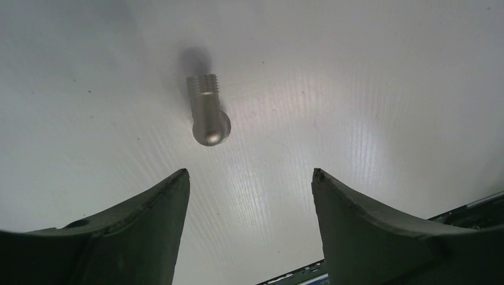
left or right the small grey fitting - left
